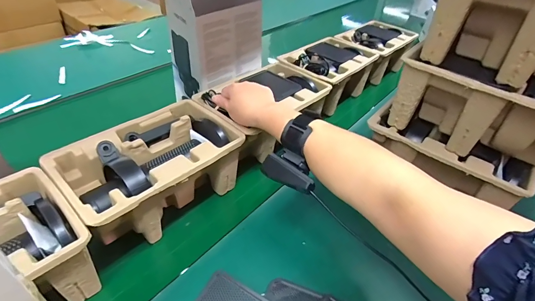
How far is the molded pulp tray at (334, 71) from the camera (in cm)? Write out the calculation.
Opposite edges: (281, 54), (331, 115)
True size ≈ 18.8 cm
Size in the image = sqrt((331 - 281)^2 + (115 - 54)^2) = 79 px
Focal length ≈ 300 px
Distance from the camera = focal length * true size / size in the image = 300 * 18.8 / 79 = 71.4 cm
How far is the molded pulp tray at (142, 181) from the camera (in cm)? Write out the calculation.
Opposite edges: (70, 205), (244, 135)
True size ≈ 27.5 cm
Size in the image = sqrt((244 - 70)^2 + (205 - 135)^2) = 188 px
Distance from the camera = focal length * true size / size in the image = 300 * 27.5 / 188 = 43.9 cm
